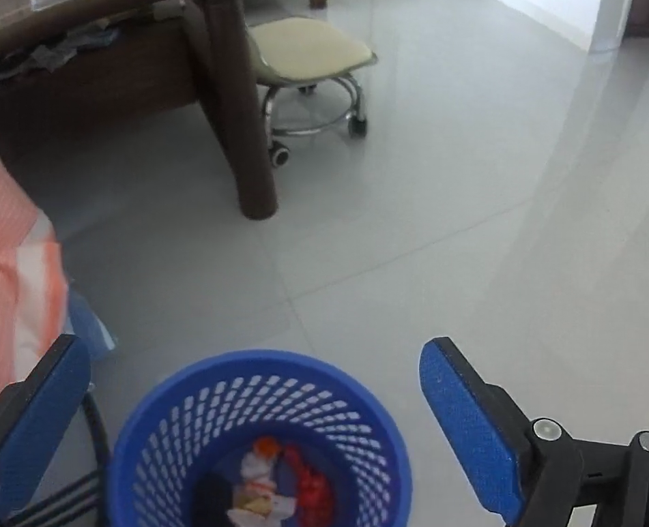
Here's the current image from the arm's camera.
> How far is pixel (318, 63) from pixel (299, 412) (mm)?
640mm
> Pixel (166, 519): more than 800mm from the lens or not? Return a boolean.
False
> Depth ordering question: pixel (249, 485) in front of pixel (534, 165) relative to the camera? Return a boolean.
True
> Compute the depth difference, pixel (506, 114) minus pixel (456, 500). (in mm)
553mm
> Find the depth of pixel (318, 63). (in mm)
764mm
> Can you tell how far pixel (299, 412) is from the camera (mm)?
458mm
